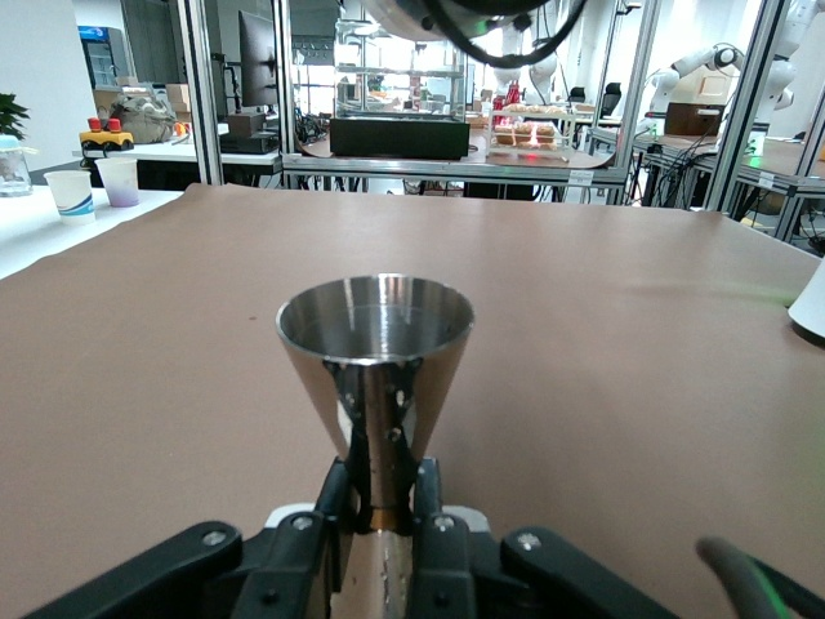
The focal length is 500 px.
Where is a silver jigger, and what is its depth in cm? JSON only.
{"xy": [377, 342], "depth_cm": 14.2}
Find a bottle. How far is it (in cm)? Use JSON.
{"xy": [16, 181], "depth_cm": 105.3}
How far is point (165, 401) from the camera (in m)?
0.39
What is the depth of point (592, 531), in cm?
29.3
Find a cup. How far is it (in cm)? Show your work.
Position in the image: (70, 186)
Opposite edges: (66, 170), (73, 225)
Size in the image = √((73 - 66)² + (225 - 170)²) = 55 px
Actual size ≈ 9.3 cm
Distance from the camera = focal length · actual size / size in the image = 500 · 9.3 / 55 = 84.5 cm
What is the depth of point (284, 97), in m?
1.70
